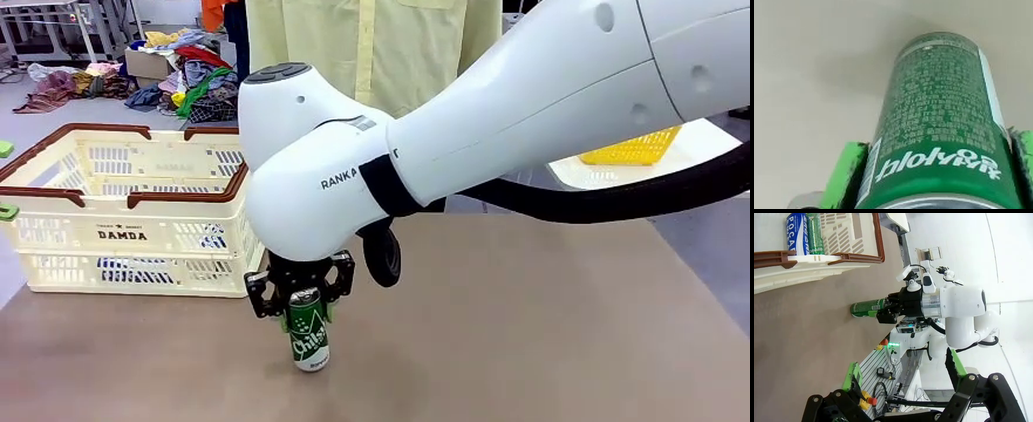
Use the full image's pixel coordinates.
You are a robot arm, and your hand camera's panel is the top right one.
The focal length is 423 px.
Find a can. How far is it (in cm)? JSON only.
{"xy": [941, 142], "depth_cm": 11.1}
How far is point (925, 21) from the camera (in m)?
0.223
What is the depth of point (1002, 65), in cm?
23.4
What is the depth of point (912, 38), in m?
0.225
